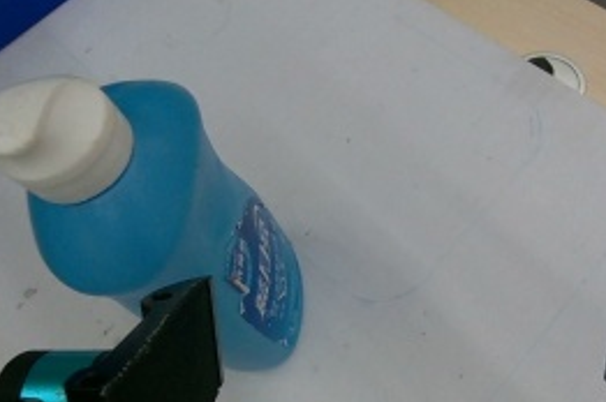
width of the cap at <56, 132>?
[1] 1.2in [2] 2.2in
1
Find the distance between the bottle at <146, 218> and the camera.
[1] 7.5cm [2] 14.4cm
2
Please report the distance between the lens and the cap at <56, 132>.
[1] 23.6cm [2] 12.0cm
2
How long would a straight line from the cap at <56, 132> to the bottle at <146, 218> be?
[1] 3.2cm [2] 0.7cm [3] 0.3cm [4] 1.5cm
1
